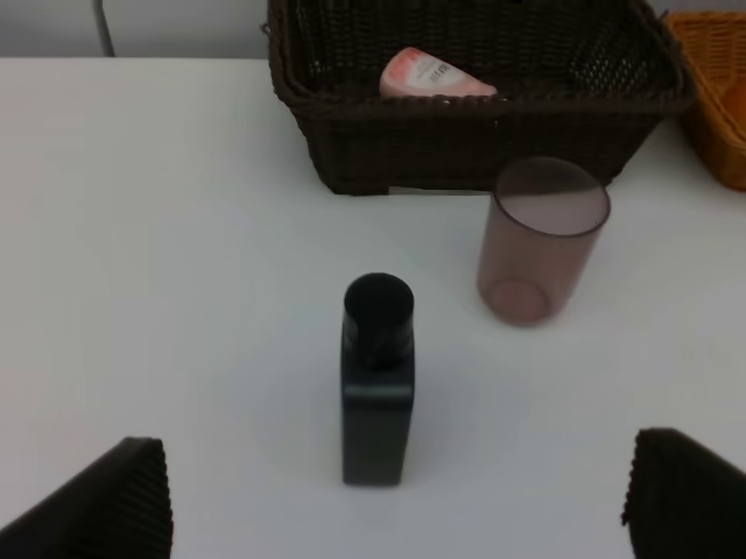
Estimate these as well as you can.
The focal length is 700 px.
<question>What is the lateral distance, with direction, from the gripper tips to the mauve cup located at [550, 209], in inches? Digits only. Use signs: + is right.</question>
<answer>4.1</answer>
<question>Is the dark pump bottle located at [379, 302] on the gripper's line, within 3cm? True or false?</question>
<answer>false</answer>
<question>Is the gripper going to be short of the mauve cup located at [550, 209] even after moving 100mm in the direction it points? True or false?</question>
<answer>true</answer>
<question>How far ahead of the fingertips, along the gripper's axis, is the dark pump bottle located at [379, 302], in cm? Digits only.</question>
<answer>16.6</answer>
